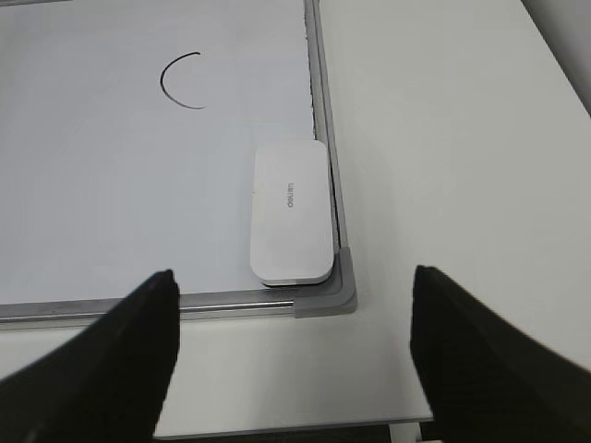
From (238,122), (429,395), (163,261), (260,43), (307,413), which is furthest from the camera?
(260,43)

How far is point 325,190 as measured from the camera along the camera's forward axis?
0.359 meters

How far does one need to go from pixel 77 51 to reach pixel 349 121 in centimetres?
32.6

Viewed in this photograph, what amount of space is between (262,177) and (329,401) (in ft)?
0.573

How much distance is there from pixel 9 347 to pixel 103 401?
0.324 m

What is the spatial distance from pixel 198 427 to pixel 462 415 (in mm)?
249

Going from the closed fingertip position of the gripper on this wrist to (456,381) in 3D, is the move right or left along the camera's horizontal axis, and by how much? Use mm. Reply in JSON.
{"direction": "right", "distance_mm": 34}

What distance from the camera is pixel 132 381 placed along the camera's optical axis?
89 millimetres

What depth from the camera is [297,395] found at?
0.996 ft

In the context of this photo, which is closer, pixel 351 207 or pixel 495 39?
pixel 351 207

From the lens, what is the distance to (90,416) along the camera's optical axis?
70 millimetres

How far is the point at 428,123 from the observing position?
432 mm

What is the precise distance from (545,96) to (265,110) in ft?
0.891

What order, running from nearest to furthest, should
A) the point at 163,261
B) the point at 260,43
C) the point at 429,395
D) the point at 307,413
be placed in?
the point at 429,395, the point at 307,413, the point at 163,261, the point at 260,43

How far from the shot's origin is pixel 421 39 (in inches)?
19.74

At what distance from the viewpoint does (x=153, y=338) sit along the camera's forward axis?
0.326ft

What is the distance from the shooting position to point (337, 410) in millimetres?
297

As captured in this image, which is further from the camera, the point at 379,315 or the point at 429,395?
the point at 379,315

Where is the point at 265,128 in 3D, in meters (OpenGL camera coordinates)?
(-0.031, 0.073, -0.435)

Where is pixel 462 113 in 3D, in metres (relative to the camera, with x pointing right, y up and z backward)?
(0.157, 0.087, -0.436)

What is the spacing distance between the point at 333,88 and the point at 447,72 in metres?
0.118

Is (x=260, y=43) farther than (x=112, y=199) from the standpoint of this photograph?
Yes

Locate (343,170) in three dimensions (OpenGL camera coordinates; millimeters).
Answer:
(41, 31, -407)

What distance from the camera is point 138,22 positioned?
0.545m

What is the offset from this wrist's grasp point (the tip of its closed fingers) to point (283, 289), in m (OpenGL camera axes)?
(-0.009, -0.037, -0.213)

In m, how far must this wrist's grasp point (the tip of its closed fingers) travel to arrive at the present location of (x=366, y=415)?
0.211

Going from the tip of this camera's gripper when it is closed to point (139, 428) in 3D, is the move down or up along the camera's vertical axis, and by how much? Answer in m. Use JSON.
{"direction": "down", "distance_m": 0.020}
